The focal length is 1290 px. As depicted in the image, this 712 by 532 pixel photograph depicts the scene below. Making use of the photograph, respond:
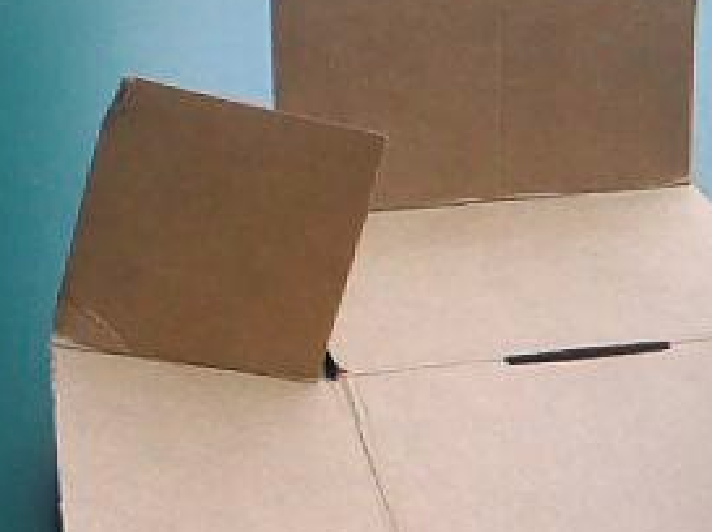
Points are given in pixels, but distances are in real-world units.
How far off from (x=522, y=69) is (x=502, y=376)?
0.454ft

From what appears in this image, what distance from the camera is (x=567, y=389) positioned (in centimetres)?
44.3

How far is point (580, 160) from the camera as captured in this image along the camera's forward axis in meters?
0.542

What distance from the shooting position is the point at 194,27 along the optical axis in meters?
0.667

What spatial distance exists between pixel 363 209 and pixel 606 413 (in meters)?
0.107

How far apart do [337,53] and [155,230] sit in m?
0.133

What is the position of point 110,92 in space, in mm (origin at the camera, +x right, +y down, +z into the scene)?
(-115, -82, 604)

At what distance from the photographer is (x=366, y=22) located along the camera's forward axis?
1.631 ft

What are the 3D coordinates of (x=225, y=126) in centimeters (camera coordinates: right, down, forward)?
(-4.0, -4.2, 39.0)

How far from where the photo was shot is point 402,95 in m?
0.512

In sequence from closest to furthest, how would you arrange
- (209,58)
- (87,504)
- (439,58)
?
1. (87,504)
2. (439,58)
3. (209,58)

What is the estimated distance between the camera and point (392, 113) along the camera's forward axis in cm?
51.4

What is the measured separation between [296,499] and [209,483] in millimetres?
27

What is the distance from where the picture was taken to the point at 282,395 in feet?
1.412

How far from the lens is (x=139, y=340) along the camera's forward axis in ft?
1.371

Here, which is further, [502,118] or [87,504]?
[502,118]

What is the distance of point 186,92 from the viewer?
15.13 inches

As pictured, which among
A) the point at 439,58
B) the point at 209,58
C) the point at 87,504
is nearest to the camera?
the point at 87,504

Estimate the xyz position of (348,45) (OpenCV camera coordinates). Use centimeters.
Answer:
(-0.3, -8.4, 49.9)

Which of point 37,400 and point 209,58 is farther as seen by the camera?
point 209,58

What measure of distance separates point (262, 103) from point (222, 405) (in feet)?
0.712

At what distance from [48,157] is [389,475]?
0.236 metres
